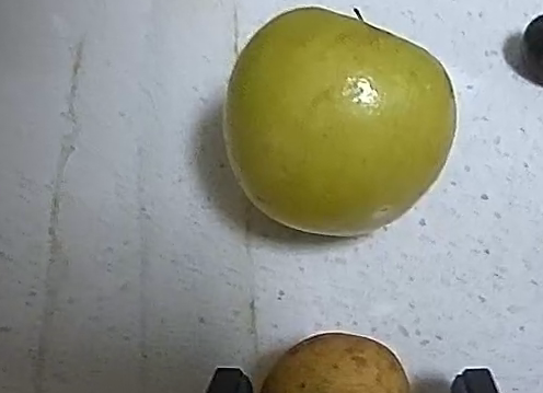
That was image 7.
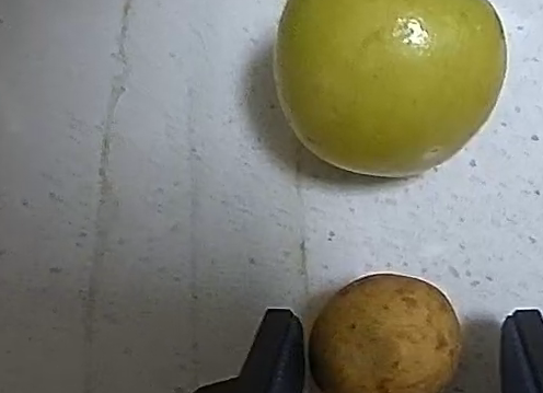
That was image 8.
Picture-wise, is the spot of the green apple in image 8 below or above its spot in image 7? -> above
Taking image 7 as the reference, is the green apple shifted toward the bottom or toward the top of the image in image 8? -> toward the top
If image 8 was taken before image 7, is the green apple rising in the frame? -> no
